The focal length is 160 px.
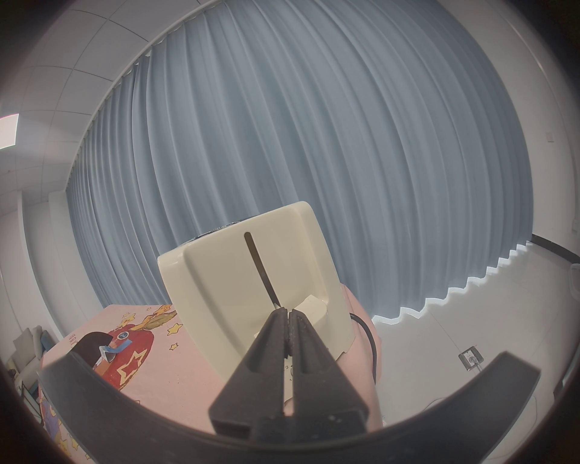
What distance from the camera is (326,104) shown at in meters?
0.626

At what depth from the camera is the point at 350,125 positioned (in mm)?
628

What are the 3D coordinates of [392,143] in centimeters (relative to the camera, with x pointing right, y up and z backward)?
(49.4, 42.6, -61.4)

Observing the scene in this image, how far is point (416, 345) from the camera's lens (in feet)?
2.026

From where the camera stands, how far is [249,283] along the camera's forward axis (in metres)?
0.091

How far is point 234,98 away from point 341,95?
0.557 m

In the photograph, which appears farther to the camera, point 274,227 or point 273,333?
point 274,227

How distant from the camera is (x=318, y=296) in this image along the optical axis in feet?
0.404

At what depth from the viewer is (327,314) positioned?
0.374ft

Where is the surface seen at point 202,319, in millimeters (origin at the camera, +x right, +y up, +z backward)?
(-49, -49, -73)

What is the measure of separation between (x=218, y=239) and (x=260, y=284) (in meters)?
0.038

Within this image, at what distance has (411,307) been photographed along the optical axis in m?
0.828

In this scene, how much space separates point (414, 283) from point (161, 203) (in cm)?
171.5

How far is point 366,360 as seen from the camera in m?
0.121

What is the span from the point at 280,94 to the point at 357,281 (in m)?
1.096

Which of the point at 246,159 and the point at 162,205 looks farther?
the point at 162,205
